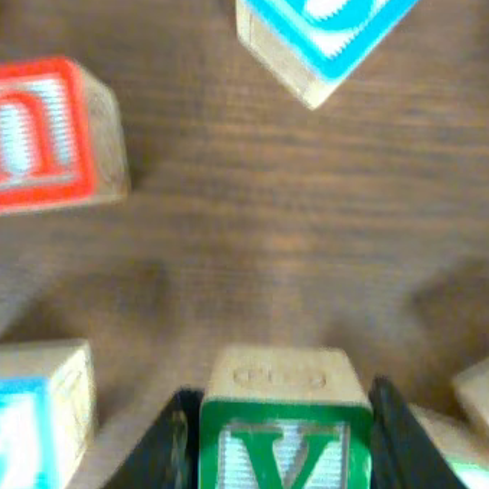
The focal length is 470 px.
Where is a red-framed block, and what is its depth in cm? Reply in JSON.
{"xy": [28, 114], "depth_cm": 10.0}
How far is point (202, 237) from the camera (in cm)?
13.6
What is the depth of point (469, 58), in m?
0.14
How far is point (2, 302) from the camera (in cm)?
13.5
